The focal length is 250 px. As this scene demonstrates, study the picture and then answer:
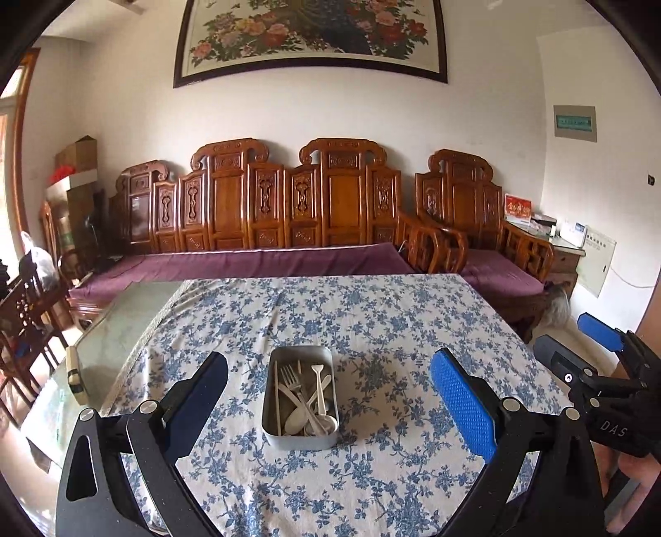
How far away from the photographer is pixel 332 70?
45.88 inches

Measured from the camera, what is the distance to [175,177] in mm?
1364

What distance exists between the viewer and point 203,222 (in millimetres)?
1421

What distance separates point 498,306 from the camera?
1036mm

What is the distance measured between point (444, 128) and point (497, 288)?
1.083m

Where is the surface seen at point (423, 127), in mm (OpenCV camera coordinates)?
(597, -989, 1332)

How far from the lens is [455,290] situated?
0.818 meters

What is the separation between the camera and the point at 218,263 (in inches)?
49.82

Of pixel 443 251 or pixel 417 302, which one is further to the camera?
pixel 443 251

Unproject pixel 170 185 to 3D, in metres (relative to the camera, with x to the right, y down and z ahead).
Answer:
(-1.048, -0.630, 1.349)

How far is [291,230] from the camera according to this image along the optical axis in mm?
1470

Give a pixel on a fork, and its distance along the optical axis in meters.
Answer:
(290, 378), 0.473 meters

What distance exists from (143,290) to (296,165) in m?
1.097

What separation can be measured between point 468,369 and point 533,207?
1.861 meters

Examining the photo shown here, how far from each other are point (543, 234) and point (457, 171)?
767mm

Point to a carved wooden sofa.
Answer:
[289, 207]

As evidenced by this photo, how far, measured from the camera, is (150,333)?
58.0 cm

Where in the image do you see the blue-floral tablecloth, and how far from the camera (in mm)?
[372, 314], 697 mm

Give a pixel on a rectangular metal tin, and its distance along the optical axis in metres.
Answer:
(300, 403), 0.412 metres

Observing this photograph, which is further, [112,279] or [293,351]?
[112,279]

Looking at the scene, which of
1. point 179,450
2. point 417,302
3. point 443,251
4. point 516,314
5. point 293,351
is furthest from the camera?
point 516,314
